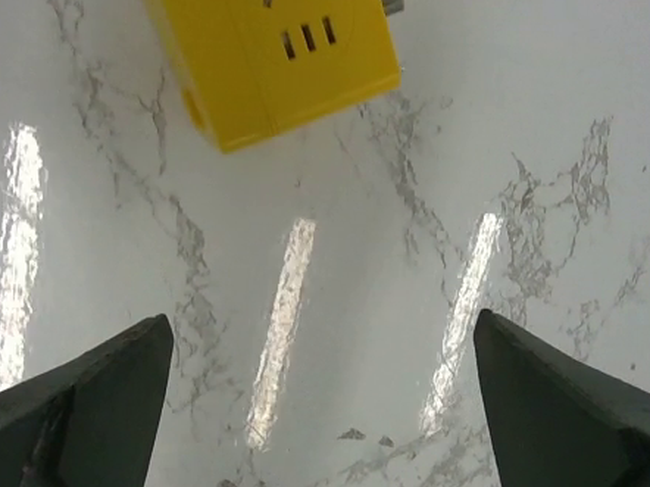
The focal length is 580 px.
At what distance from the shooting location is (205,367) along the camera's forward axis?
0.242m

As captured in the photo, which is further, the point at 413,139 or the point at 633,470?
the point at 413,139

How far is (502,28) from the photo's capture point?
243mm

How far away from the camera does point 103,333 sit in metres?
0.224

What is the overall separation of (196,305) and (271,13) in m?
0.122

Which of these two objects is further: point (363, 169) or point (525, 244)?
point (525, 244)

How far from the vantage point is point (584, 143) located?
0.273 metres

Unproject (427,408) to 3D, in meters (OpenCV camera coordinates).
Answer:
(0.051, 0.082, 0.286)

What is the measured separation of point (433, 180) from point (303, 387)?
10.9cm

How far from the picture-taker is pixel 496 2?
239mm

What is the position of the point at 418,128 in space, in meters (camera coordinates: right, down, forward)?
(0.039, -0.048, 0.243)

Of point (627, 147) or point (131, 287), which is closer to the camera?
point (131, 287)

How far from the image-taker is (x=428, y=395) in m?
0.284

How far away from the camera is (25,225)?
205 mm

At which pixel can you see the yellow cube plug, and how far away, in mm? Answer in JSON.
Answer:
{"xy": [268, 19], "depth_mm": 156}

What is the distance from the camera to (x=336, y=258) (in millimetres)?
247

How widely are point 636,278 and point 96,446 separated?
0.966 ft

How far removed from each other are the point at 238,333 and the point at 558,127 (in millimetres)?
172
